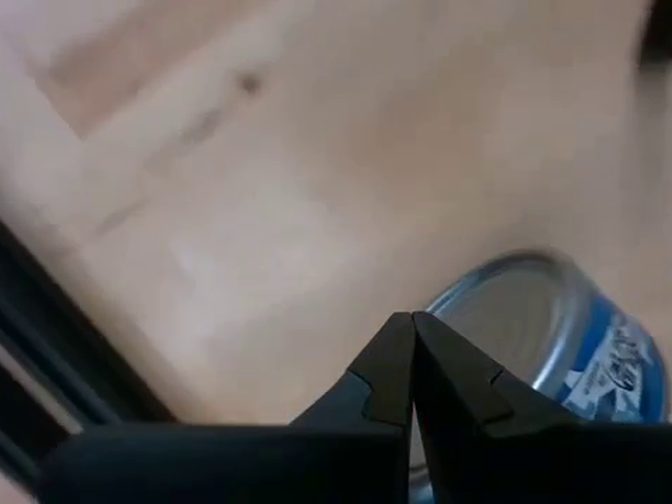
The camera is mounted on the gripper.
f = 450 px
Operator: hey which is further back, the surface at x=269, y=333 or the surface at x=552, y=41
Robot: the surface at x=269, y=333
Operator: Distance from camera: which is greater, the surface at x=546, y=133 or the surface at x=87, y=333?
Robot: the surface at x=87, y=333
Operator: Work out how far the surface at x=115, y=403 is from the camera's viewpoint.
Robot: roughly 7.7 inches
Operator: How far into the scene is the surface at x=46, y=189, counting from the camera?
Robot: roughly 7.0 inches
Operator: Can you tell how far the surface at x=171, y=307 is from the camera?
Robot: roughly 7.4 inches
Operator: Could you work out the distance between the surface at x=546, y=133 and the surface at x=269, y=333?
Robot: roughly 4.9 inches
